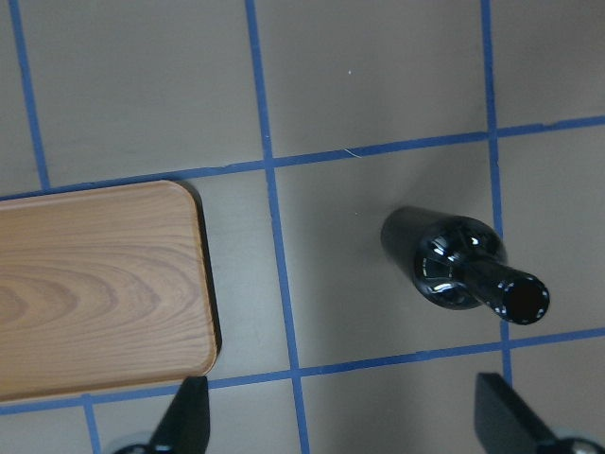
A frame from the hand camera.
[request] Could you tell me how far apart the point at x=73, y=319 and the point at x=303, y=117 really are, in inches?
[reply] 13.5
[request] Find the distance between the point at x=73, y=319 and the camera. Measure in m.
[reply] 0.495
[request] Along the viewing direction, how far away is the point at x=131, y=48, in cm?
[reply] 46.1
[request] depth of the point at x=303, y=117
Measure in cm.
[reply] 47.2
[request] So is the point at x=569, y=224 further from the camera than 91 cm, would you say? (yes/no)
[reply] no
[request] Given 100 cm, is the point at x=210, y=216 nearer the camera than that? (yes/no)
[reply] yes
